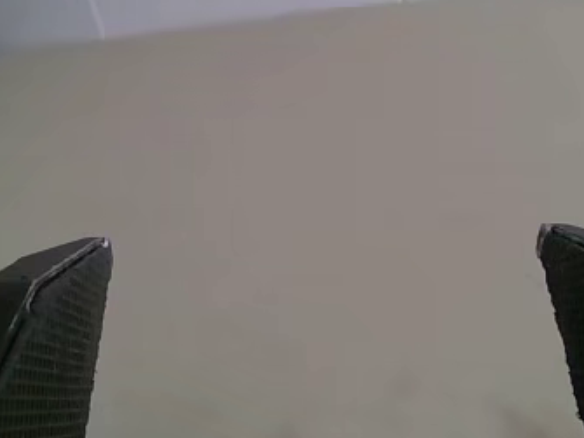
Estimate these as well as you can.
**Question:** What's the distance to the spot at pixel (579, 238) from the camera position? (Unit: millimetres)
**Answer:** about 96 mm

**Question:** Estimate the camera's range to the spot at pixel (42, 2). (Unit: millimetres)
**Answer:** about 817 mm

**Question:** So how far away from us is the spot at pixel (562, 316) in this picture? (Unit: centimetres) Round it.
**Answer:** about 10 cm

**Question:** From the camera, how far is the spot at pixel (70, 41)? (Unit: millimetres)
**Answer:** about 828 mm

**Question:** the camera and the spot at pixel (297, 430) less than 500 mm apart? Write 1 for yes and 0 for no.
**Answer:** 1

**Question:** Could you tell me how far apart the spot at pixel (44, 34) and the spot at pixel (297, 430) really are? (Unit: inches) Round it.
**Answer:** about 30 in

